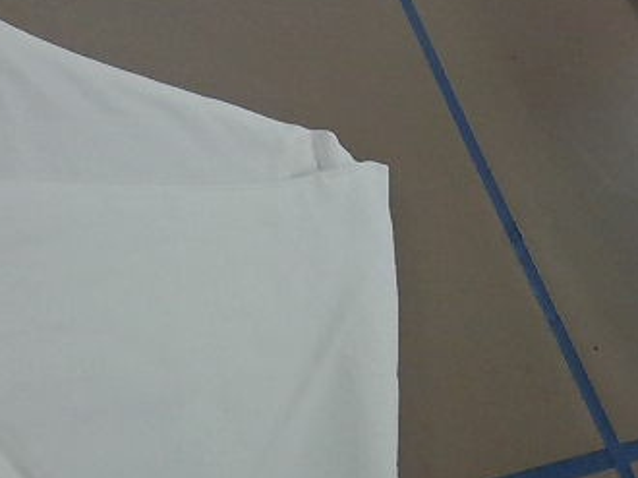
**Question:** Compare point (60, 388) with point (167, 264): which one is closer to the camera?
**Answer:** point (60, 388)

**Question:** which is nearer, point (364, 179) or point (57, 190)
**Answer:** point (57, 190)

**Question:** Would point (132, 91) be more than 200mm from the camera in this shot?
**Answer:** Yes.

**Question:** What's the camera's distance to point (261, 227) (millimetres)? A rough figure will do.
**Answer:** 410

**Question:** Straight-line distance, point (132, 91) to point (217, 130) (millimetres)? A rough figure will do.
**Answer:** 43

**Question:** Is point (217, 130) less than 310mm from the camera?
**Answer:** No.

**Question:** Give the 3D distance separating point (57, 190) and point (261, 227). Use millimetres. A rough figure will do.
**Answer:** 91

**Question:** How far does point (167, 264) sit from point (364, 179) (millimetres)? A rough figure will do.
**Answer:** 117

